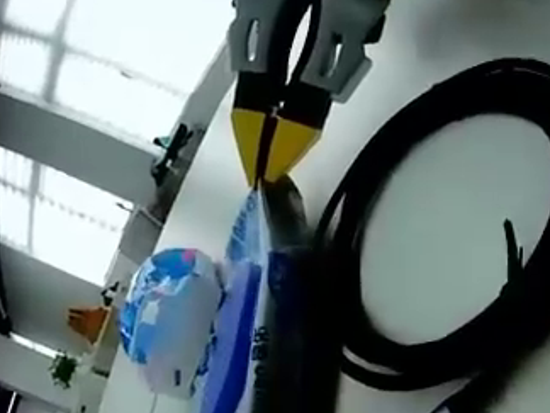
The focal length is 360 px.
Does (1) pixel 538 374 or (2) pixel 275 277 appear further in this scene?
(2) pixel 275 277

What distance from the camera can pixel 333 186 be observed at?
9.26 inches

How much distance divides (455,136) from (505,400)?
11.5 cm

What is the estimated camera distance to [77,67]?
225.1 cm

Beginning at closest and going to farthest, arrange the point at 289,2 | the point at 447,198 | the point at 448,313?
the point at 448,313 < the point at 447,198 < the point at 289,2

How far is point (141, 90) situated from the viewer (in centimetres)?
239.5

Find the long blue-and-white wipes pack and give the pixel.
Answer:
[243, 337]

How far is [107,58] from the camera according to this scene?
222.5cm

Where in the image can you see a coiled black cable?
[486,240]

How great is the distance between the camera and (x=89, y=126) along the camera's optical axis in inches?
98.65

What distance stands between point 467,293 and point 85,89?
2873mm

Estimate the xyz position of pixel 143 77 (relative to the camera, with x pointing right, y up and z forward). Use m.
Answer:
(-0.885, 0.961, 2.322)

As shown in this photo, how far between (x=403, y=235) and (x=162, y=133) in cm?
269.3

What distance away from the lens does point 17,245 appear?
3.444m

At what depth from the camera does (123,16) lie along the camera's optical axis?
2.026 metres

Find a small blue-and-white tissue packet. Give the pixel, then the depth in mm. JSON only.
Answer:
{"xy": [167, 316], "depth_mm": 246}

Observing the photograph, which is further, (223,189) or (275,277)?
(223,189)

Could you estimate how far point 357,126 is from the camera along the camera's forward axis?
0.829ft

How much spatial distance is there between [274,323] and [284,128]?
118mm

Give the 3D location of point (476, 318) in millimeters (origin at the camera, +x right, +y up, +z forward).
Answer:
(55, -26, 82)
